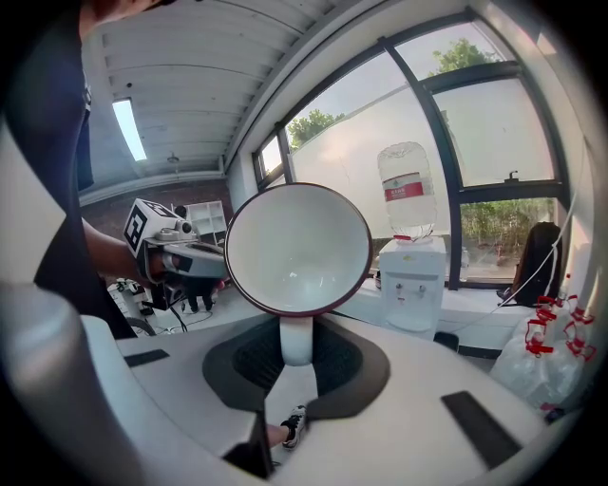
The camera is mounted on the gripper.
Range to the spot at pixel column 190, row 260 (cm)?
approx. 16.2 centimeters
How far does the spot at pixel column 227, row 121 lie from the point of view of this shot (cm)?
approx. 186.6 centimeters
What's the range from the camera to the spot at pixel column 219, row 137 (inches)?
approx. 86.0 inches
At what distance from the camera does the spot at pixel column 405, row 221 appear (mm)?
approx. 578 millimeters
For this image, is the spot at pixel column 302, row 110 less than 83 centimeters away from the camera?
no
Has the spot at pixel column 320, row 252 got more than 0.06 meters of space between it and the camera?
yes
